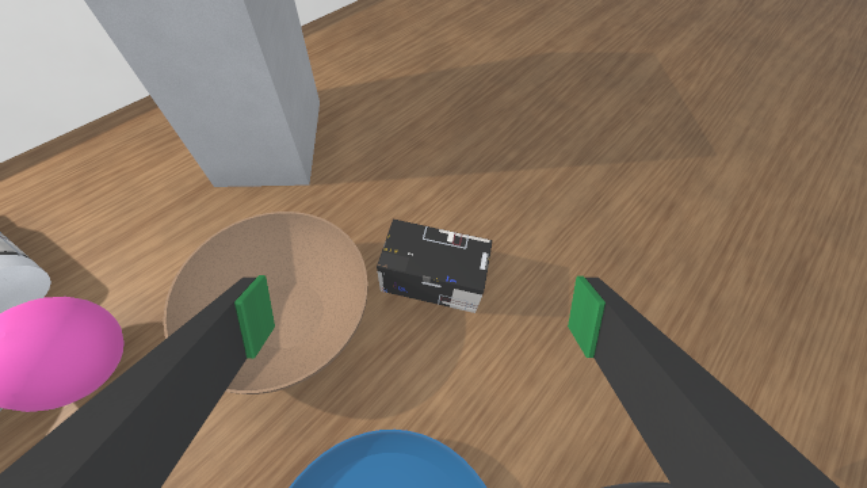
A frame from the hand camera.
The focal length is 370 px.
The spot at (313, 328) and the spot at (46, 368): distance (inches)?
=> about 5.6 inches
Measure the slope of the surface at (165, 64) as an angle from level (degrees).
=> about 90 deg
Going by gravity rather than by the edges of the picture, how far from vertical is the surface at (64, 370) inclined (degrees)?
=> about 27 deg
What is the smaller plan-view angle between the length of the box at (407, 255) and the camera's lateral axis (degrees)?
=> about 13 deg
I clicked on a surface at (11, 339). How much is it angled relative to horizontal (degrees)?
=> about 10 deg
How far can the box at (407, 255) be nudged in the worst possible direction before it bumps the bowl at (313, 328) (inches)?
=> about 0.3 inches
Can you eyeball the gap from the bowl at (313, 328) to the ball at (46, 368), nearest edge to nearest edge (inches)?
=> about 1.4 inches
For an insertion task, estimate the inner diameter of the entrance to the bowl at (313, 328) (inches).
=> about 4.8 inches
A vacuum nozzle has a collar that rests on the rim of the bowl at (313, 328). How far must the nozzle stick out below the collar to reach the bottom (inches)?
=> about 1.7 inches
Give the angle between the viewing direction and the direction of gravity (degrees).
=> about 31 deg
